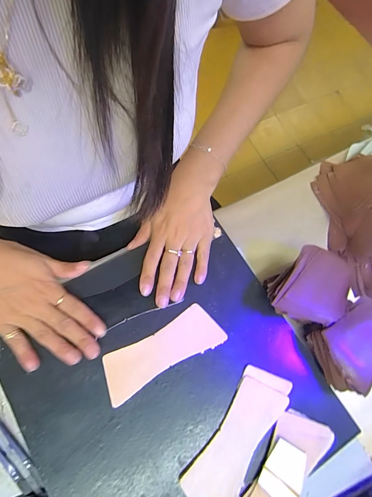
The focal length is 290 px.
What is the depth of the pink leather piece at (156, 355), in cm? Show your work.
Endpoints: (107, 388), (215, 321)
Physical size ~ 14.4 cm
Size in pixels = sqrt((215 - 107)**2 + (388 - 321)**2) = 127 px
Distance = focal length * physical size / size in pixels = 290 * 14.4 / 127 = 32.9 cm
